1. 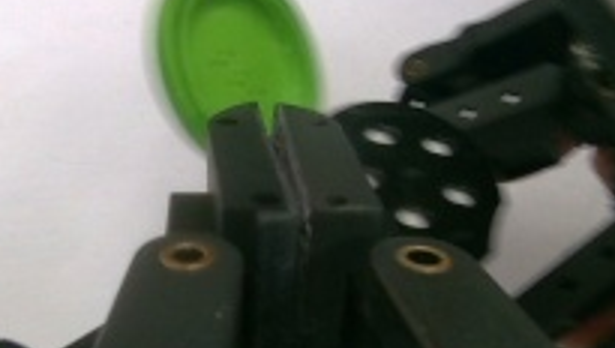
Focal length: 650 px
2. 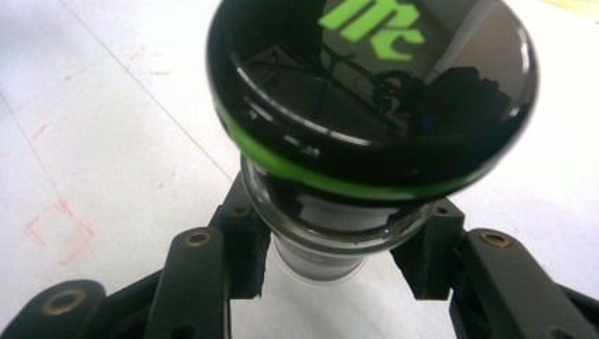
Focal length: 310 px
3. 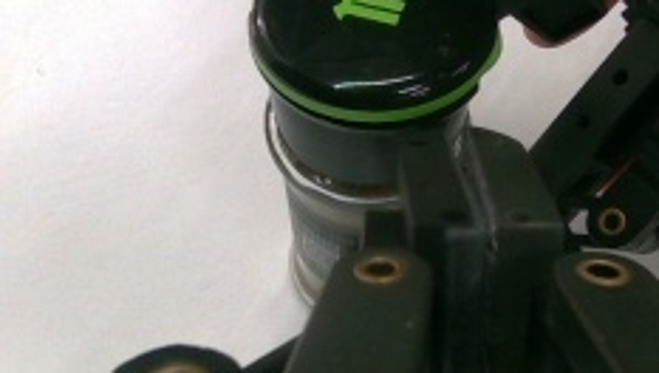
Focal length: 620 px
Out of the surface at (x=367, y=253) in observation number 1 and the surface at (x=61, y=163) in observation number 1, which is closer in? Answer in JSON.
{"result": "surface at (x=367, y=253) in observation number 1"}
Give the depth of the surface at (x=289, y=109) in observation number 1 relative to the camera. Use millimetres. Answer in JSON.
{"result_mm": 118}
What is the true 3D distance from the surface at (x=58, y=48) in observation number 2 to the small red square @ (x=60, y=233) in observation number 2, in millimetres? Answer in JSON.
{"result_mm": 193}
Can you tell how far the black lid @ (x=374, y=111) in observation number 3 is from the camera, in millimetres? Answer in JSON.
{"result_mm": 97}
